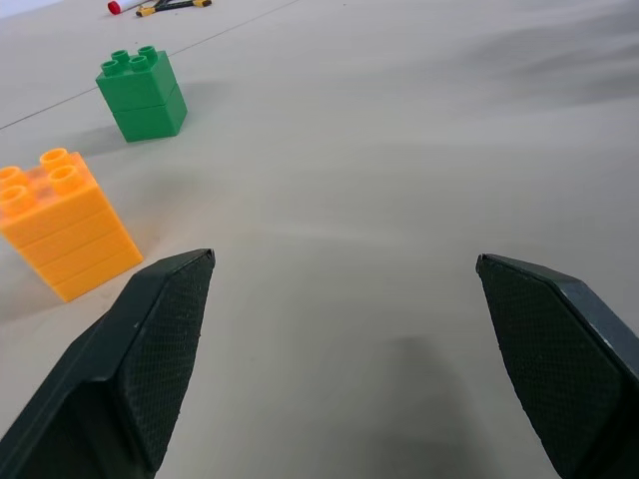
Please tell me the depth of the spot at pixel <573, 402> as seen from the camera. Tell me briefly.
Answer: In camera coordinates, the spot at pixel <573, 402> has a depth of 65 mm.
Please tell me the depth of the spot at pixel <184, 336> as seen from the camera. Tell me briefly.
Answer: In camera coordinates, the spot at pixel <184, 336> has a depth of 78 mm.
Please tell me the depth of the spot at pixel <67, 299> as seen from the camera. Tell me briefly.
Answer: In camera coordinates, the spot at pixel <67, 299> has a depth of 152 mm.
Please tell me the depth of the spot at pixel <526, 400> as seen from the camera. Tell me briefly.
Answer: In camera coordinates, the spot at pixel <526, 400> has a depth of 77 mm.
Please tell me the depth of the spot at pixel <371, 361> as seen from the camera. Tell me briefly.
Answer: In camera coordinates, the spot at pixel <371, 361> has a depth of 109 mm.
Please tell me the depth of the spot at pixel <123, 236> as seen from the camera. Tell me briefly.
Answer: In camera coordinates, the spot at pixel <123, 236> has a depth of 151 mm.
